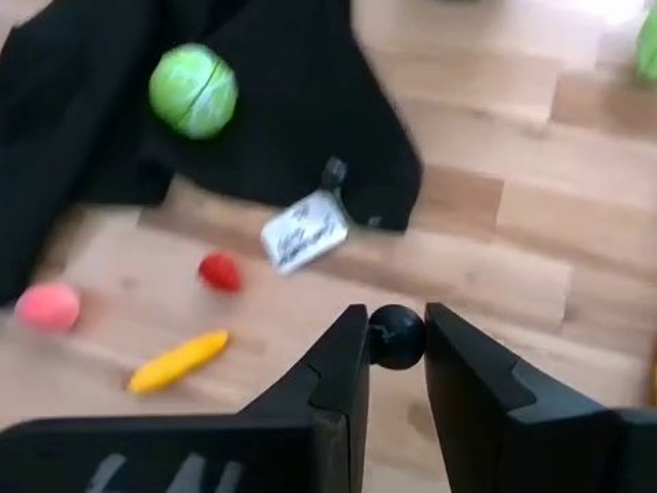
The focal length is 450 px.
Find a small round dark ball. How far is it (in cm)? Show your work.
Position in the image: (396, 336)
Endpoints: (397, 304), (397, 370)
Size in the image = 370 − 304 = 66 px
True size ≈ 1.5 cm
Depth = focal length × true size / size in the image = 450 × 1.5 / 66 = 10.2 cm
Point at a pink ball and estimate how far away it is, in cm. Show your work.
Position in the image: (47, 308)
Endpoints: (47, 282), (47, 332)
Size in the image = 332 − 282 = 50 px
True size ≈ 3.1 cm
Depth = focal length × true size / size in the image = 450 × 3.1 / 50 = 27.9 cm
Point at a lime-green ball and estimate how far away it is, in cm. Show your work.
Position in the image: (193, 91)
Endpoints: (164, 120), (223, 61)
Size in the image = √((223 − 164)² + (120 − 61)²) = 83 px
True size ≈ 5.3 cm
Depth = focal length × true size / size in the image = 450 × 5.3 / 83 = 28.7 cm
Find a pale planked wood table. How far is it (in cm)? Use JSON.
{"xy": [529, 274], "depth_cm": 26.6}
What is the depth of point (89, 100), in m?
0.290
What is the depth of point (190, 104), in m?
0.272
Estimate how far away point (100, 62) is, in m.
0.292
